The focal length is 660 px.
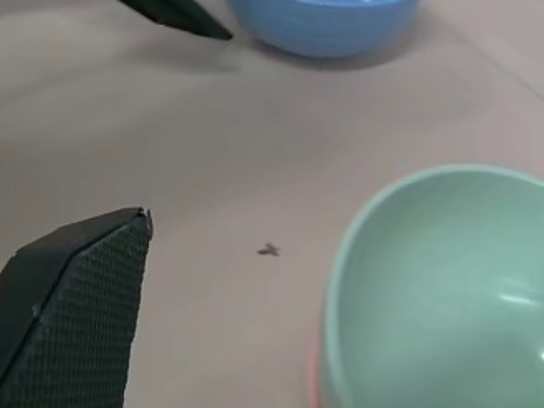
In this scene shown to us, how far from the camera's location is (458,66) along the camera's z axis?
408mm

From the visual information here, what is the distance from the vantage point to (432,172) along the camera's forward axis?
0.213m

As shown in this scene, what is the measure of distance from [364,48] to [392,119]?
0.048 m

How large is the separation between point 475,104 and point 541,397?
19.8cm

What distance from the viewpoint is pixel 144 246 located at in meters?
0.101

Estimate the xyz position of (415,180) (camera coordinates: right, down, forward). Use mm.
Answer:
(47, -8, 211)

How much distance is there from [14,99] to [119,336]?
284 millimetres

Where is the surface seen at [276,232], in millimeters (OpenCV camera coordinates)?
(3, 12, 299)

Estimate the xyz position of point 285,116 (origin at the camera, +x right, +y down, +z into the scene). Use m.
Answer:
(0.007, -0.048, 0.353)

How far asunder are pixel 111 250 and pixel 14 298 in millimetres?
17

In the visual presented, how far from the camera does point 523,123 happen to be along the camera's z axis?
1.238 feet

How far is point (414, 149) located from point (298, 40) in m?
0.090

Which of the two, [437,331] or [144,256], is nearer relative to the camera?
[144,256]

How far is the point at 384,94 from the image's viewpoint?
37.7 cm

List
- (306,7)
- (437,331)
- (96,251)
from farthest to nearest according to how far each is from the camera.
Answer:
(306,7) → (437,331) → (96,251)

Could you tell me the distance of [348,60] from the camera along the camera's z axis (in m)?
0.395

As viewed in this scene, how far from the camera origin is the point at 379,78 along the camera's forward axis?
38.8 centimetres

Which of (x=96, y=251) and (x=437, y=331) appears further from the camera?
(x=437, y=331)

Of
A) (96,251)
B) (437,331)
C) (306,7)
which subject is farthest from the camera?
(306,7)

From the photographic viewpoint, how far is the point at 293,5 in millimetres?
346

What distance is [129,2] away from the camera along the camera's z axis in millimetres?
331

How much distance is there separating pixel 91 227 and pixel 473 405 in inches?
7.28

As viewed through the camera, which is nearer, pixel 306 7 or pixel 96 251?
pixel 96 251
